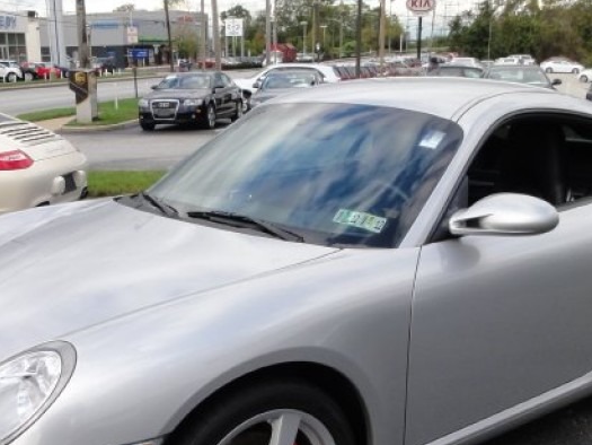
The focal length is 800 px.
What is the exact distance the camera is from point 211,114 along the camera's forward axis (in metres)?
19.2

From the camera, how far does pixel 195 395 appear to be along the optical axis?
1.91 meters

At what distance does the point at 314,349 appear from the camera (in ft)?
7.09

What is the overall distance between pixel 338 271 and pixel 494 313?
62 cm

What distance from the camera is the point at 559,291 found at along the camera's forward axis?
9.40ft

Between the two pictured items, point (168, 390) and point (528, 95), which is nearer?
point (168, 390)

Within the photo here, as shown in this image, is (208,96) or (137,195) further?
(208,96)

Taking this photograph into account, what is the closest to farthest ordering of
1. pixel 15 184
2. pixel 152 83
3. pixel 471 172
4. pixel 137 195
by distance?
pixel 471 172
pixel 137 195
pixel 15 184
pixel 152 83

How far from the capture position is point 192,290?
218 centimetres

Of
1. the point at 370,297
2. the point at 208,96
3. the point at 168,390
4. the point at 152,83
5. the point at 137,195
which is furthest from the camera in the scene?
the point at 152,83

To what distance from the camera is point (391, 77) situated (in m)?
3.69

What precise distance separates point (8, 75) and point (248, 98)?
40.1 metres

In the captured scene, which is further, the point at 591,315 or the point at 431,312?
the point at 591,315

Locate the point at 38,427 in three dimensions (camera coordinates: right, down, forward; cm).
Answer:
(-58, 46, 176)

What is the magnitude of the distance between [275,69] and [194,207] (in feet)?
53.9

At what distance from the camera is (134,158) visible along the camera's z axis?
44.3ft

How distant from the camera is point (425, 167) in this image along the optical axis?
8.89ft

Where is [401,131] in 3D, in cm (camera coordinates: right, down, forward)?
(37, -31, 288)

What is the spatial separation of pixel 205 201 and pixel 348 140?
22.2 inches

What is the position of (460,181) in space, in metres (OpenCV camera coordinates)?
(0.53, -0.13, 2.68)

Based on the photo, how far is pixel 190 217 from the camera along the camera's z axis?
9.33ft

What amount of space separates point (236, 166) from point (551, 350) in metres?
1.35

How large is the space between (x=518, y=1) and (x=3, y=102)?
6101 cm
